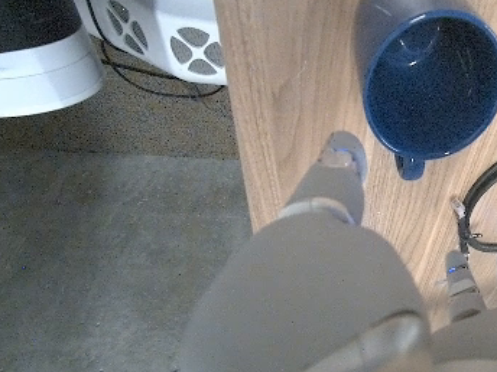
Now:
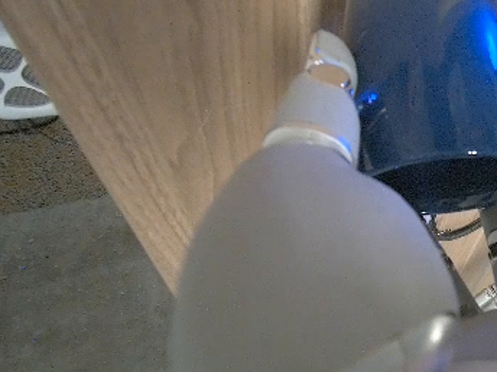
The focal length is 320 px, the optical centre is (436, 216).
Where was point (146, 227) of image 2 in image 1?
[246, 140]
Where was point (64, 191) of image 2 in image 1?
[202, 148]
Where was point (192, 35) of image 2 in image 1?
[309, 4]
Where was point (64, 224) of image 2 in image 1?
[194, 172]
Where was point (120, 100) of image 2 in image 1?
[255, 39]
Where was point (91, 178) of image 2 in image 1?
[222, 143]
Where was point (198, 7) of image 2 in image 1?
out of view
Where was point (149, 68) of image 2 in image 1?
[277, 21]
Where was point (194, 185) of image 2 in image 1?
[284, 117]
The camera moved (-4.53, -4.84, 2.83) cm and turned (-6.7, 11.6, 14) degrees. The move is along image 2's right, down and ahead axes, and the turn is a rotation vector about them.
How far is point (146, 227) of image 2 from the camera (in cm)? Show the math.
Match in image 1: (246, 140)
Lens distortion: small, but non-square pixels can throw off triangulation
Estimated depth ~ 20.1 cm
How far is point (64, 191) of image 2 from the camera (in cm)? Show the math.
Match in image 1: (202, 148)
Lens distortion: small, but non-square pixels can throw off triangulation
Estimated depth ~ 100.7 cm
